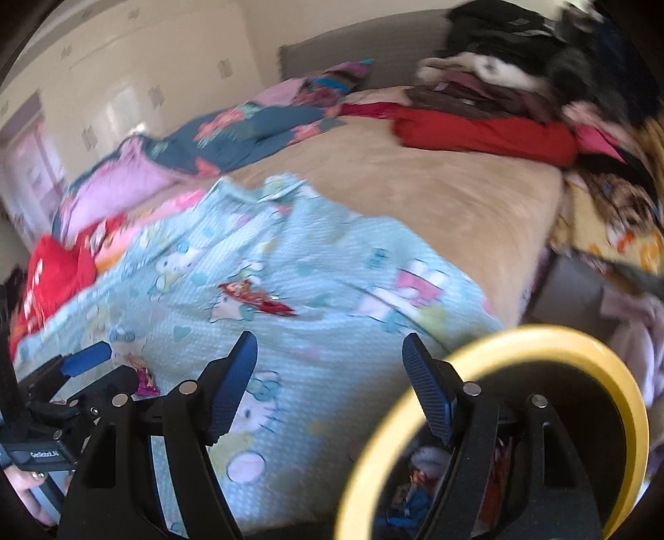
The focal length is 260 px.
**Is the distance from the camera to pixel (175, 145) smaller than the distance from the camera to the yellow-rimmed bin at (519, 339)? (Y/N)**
N.

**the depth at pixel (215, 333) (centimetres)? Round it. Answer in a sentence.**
The depth of pixel (215, 333) is 25 centimetres.

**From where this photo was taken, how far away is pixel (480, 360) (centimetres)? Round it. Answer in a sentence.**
The range from the camera to pixel (480, 360) is 15 centimetres.

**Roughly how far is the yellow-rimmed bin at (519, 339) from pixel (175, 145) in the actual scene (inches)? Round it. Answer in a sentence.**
Taking depth into account, the yellow-rimmed bin at (519, 339) and pixel (175, 145) are 47 inches apart.

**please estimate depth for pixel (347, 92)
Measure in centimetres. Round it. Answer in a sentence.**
In camera coordinates, pixel (347, 92) has a depth of 120 centimetres.

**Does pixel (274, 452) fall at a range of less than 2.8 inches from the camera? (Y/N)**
N.

